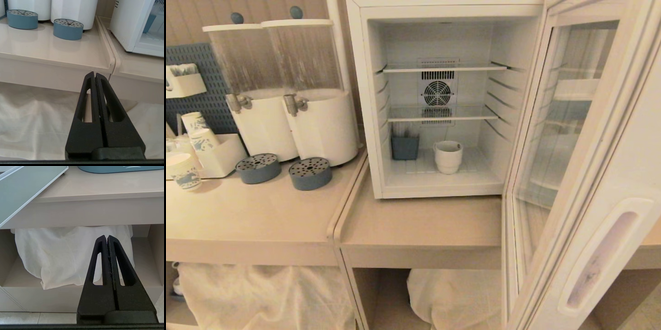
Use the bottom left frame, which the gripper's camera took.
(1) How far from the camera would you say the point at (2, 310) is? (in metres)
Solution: 1.096
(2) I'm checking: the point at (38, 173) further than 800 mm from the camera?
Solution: No.
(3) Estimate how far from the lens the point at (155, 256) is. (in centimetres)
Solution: 74.1
